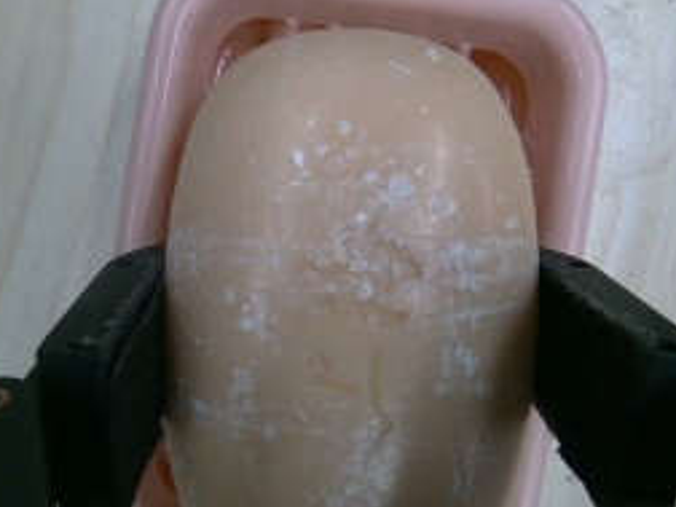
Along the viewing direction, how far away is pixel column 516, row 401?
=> Around 8.5 centimetres.
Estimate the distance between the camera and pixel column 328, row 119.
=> Around 7.7 centimetres.
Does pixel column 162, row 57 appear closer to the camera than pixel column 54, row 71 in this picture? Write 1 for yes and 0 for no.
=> 1
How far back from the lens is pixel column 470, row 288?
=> Around 7.8 centimetres.
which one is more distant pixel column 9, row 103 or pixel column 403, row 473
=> Pixel column 9, row 103.
